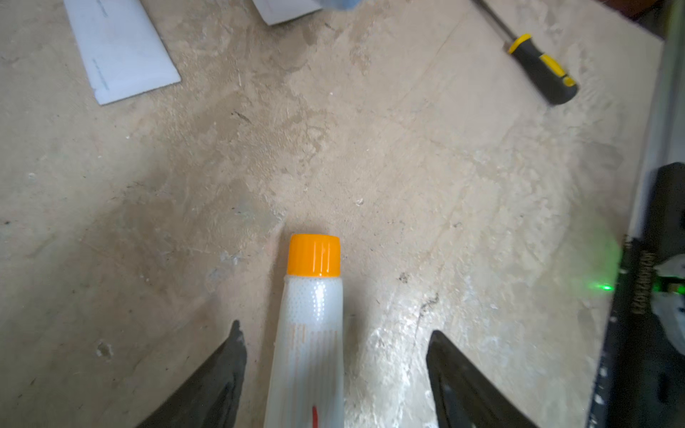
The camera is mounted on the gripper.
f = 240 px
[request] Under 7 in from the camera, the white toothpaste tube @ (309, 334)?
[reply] Yes.
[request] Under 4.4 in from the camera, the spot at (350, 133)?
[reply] No.
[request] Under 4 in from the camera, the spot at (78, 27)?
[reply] No.
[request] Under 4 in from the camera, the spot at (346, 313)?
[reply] No.
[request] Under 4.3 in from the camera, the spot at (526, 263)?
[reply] No.
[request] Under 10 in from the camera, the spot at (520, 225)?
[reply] Yes.
